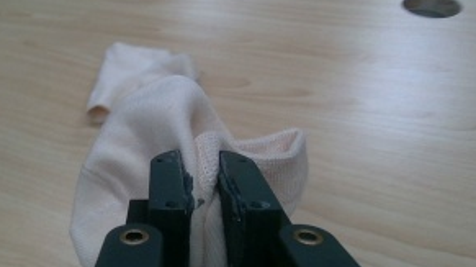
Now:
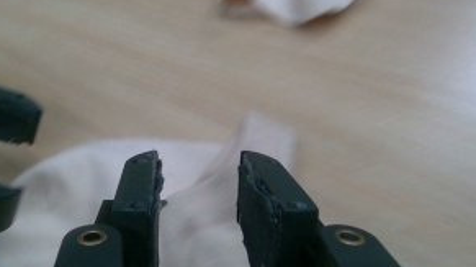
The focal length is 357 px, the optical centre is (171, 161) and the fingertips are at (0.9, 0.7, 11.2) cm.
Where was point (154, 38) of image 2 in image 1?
[36, 146]
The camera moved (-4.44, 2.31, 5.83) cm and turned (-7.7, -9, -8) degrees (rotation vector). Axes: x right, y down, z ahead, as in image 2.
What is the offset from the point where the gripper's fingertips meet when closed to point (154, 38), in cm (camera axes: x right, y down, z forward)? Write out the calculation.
Same point in image 1: (36, 146)
Lens distortion: small
Without the rotation = (36, 146) rotated by (7.7, 9, 8) degrees = (102, 85)
Disparity in x = 102 − 154 = -52 px
Pixels from centre = 102 − 171 = -69 px
Depth = (focal length × move right − pixels from centre × move ahead) / disparity = (357 × (-4.44) − (-69) × 5.83) / (-52) = (-1585.08 − (-402.27)) / (-52) = -1182.81 / (-52) = 22.7 cm
Right of the camera = (x − centre x) × depth / focal length = (154 − 171) × 22.7 / 357 = -1.1 cm
Down from the camera = (y − centre y) × depth / focal length = (38 − 161) × 22.7 / 357 = -7.8 cm
From the fingertips = (right, down, depth) − fingertips = (-1.1, -7.8, 22.7) − (0.9, 0.7, 11.2) = (-2.0, -8.5, 11.5) cm
Is that point where the fingertips would close? no
